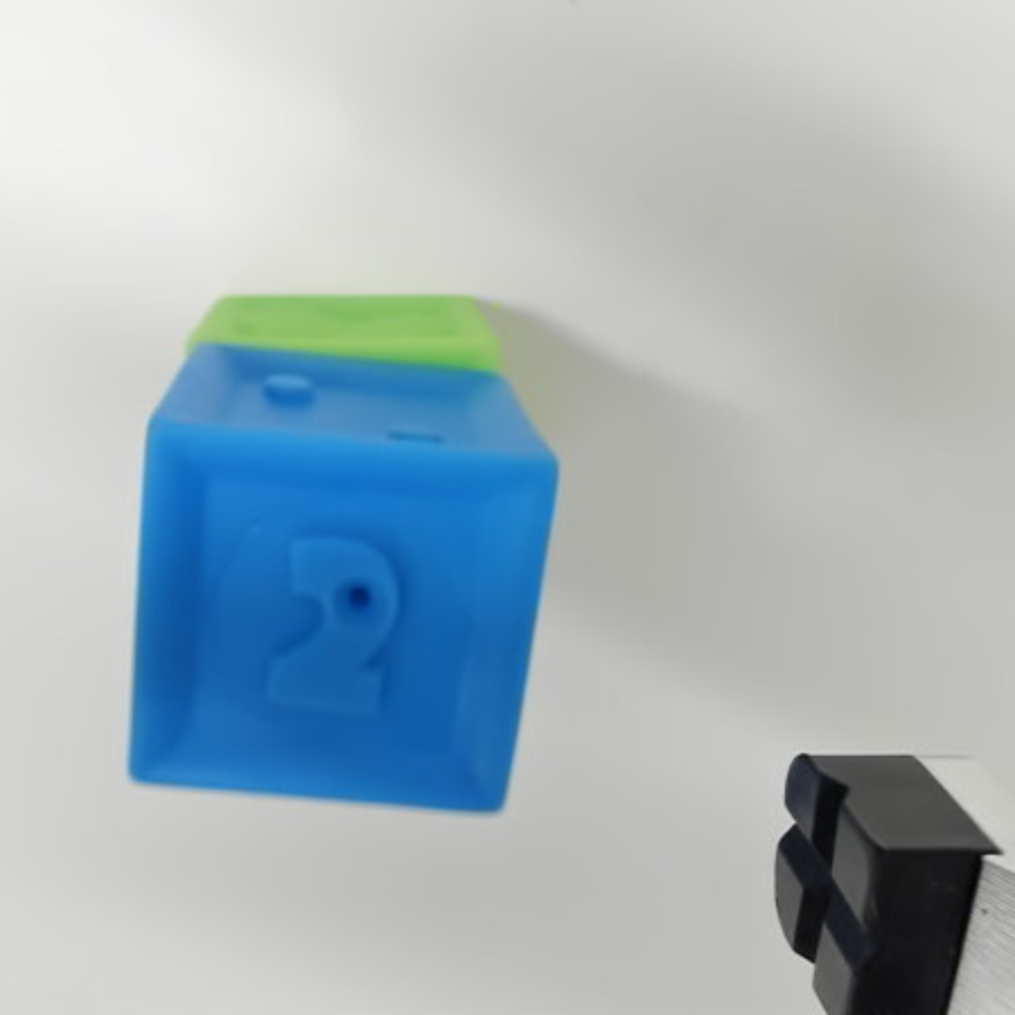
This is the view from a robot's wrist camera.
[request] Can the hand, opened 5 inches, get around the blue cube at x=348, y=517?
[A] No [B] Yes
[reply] [B]
